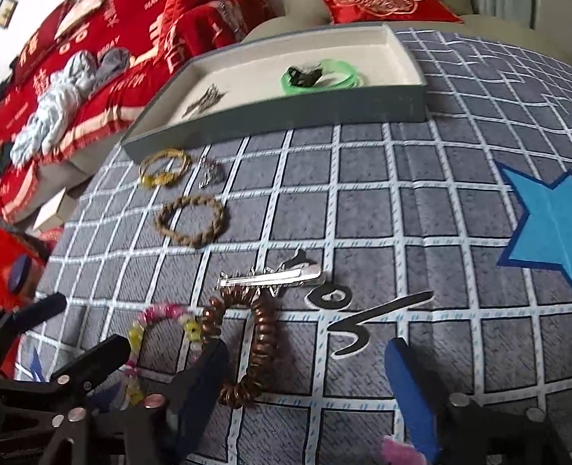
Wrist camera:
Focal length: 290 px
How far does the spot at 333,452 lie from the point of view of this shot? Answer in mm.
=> 100 mm
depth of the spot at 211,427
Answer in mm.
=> 120 mm
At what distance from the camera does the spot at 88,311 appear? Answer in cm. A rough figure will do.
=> 19 cm
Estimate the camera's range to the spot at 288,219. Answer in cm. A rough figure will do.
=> 18 cm
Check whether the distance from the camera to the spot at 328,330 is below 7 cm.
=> no
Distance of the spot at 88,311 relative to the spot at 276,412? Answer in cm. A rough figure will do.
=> 18 cm
